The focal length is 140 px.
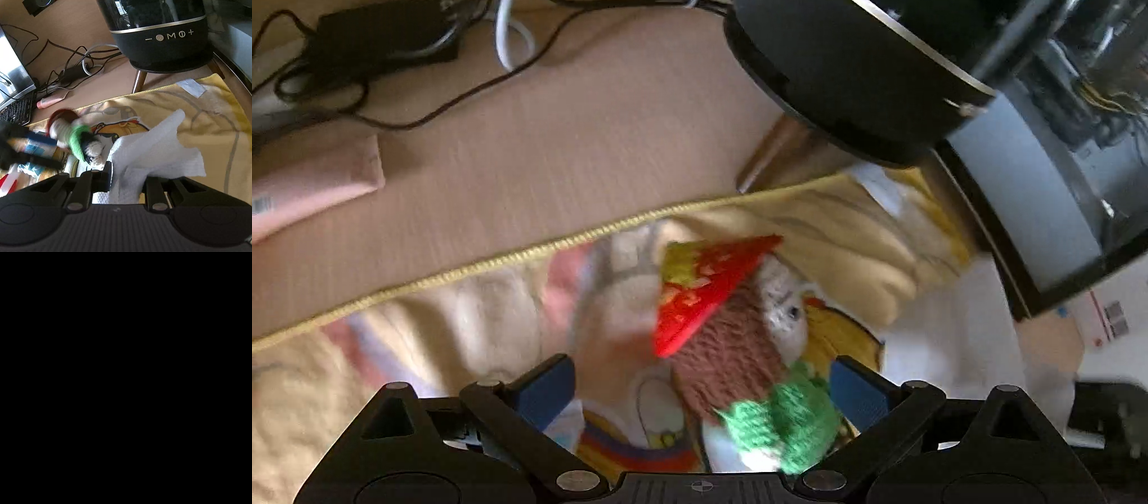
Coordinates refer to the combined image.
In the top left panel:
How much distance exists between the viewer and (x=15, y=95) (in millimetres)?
388

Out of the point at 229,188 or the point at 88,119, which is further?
the point at 88,119

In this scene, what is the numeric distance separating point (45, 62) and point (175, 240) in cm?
60.3

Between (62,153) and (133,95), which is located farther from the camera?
(133,95)

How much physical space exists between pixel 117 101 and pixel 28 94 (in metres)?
0.39

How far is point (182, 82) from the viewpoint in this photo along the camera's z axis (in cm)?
28.0

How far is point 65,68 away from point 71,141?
0.37m

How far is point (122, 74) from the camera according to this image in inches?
15.36

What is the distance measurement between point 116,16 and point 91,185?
262 millimetres

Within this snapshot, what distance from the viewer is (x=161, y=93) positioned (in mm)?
285

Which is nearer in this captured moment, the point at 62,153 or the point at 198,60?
the point at 198,60

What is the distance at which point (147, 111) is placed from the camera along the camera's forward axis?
0.27 metres

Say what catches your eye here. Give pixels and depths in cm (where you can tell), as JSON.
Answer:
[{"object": "pink tube", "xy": [51, 101], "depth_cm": 41.8}, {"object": "blue-and-white packet", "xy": [40, 149]}, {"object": "printed yellow cloth", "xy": [223, 126], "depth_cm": 19.4}, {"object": "black speaker", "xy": [159, 39], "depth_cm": 18.7}, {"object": "keyboard", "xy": [16, 110], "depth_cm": 44.3}, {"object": "doll", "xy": [76, 139], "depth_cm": 20.7}]

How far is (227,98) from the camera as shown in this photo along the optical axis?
220 mm

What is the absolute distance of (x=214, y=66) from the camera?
26.0 centimetres

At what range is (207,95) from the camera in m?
0.24

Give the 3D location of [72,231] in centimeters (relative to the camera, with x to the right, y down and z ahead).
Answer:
(-1.8, 3.7, 3.8)

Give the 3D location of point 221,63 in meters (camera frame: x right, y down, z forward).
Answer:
(0.232, -0.150, 0.268)
